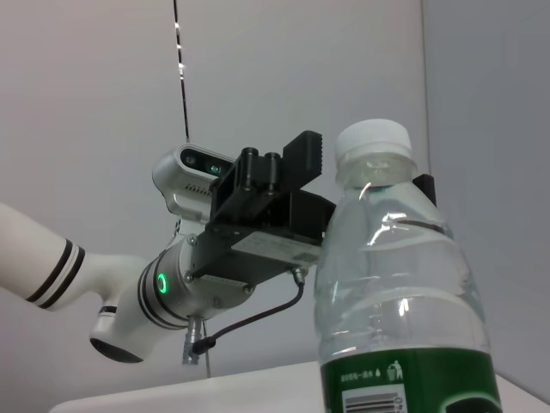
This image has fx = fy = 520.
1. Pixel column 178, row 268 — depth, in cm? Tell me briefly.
Close to 33.9 centimetres.
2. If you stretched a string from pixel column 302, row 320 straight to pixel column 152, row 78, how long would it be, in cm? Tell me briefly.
Looks like 42.6 centimetres.
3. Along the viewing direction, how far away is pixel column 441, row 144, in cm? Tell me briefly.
80.6 centimetres from the camera.
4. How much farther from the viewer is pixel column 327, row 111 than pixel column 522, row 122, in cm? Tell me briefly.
Approximately 17.4 centimetres.
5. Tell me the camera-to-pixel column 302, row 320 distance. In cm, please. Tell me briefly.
Looks like 81.8 centimetres.
